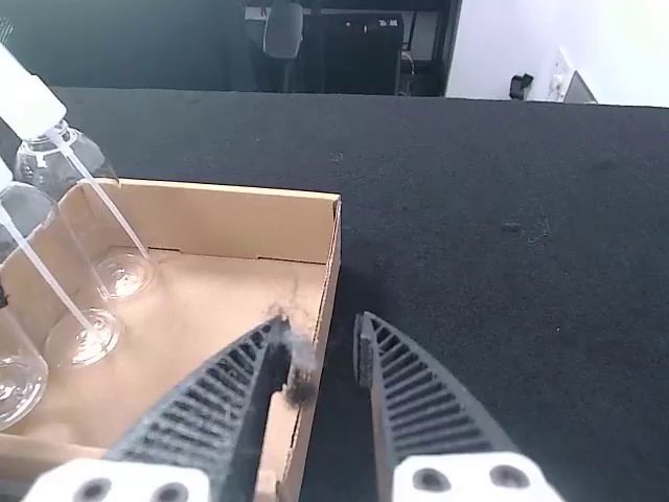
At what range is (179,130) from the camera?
0.383 metres

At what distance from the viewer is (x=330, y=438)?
8.32 inches

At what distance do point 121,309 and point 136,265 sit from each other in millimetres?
28

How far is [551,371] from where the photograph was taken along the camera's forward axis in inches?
8.99

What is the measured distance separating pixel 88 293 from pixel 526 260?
0.827ft

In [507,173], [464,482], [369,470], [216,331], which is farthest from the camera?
[507,173]

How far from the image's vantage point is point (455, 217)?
300 mm

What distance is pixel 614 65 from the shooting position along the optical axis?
93.2cm

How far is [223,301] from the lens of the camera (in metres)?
0.270

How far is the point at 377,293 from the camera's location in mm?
263

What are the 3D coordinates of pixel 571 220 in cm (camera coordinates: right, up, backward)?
(15.0, 1.6, -29.3)

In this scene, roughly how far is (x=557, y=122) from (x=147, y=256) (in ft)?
1.017

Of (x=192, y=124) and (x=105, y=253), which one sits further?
(x=192, y=124)

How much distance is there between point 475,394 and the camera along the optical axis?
222 mm

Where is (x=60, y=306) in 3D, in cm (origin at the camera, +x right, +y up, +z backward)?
(-14.8, -3.3, -26.2)

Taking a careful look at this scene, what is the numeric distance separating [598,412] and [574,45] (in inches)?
45.95

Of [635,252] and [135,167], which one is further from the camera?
[135,167]

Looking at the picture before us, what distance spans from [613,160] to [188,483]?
34.9 centimetres

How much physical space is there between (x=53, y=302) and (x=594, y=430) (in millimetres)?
275

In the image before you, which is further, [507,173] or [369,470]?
[507,173]

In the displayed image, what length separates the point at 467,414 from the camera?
3.62 inches

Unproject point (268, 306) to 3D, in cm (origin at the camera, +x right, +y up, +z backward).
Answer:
(-3.4, -3.4, -26.6)

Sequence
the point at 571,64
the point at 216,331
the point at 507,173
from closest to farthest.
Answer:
the point at 216,331, the point at 507,173, the point at 571,64
